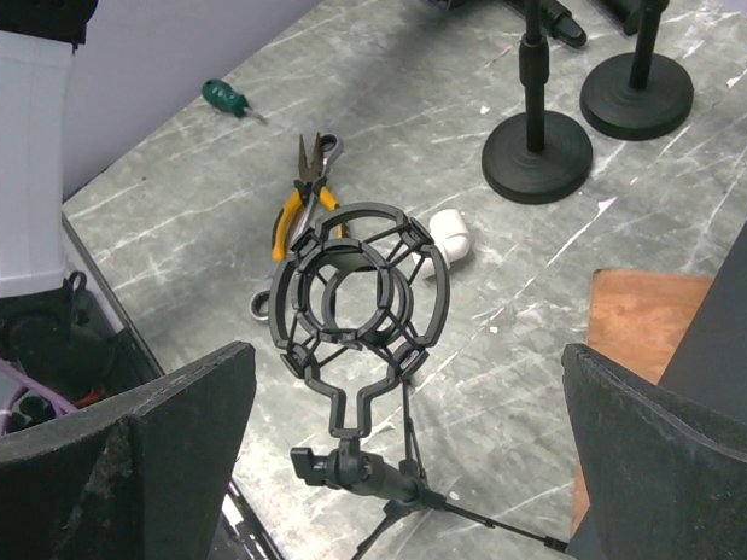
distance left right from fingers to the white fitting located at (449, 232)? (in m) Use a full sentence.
Measured sideways from the fingers, the position of the white fitting located at (449, 232) is 0.026 m right.

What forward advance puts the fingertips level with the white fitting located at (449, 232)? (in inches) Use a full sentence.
The forward offset of the white fitting located at (449, 232) from the gripper's fingertips along the gripper's axis is 10.5 in.

